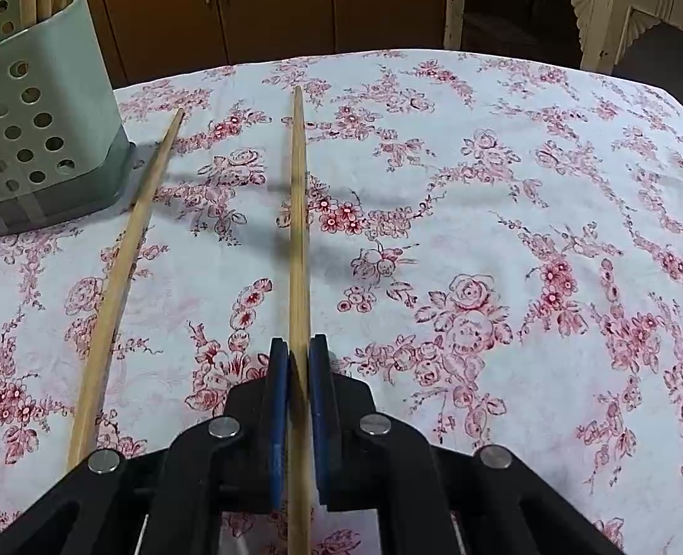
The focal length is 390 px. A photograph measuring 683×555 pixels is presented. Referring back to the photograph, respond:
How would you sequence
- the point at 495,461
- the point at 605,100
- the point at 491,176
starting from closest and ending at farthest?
the point at 495,461 < the point at 491,176 < the point at 605,100

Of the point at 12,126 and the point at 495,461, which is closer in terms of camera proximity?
the point at 495,461

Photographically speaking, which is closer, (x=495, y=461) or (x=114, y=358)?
(x=495, y=461)

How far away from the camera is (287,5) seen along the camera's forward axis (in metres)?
1.040

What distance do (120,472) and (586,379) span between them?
15.2 cm

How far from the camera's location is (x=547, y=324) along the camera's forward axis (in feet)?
0.463

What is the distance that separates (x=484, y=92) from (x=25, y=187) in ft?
1.016

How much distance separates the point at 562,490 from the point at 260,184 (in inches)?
7.34

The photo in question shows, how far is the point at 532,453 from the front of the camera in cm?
11.1

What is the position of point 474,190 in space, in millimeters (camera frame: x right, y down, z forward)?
(69, -43, 188)

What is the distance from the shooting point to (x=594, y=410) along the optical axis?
118 mm

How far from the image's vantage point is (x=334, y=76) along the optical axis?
0.860 feet

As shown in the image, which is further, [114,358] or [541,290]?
[541,290]

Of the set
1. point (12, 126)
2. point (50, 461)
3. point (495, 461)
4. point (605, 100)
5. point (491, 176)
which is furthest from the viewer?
point (605, 100)

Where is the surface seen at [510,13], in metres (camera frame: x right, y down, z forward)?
(0.623, -0.900, 1.042)

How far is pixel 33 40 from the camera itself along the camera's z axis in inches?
3.85

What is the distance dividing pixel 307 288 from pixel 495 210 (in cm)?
10.0

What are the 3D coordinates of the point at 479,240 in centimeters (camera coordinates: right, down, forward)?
(6.2, -1.6, 16.7)

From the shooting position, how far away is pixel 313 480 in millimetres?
106

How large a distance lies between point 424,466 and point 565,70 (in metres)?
0.411

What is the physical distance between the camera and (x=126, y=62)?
105.0 cm

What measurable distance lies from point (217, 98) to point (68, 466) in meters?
0.242

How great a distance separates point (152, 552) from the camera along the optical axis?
4.5 cm
